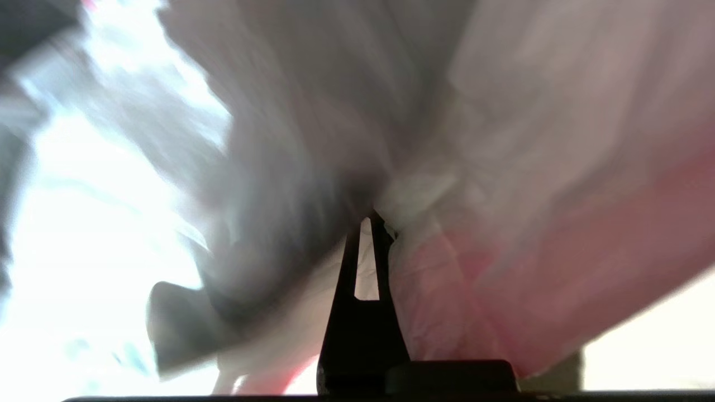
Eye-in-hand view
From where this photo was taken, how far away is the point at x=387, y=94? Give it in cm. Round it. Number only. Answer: 11
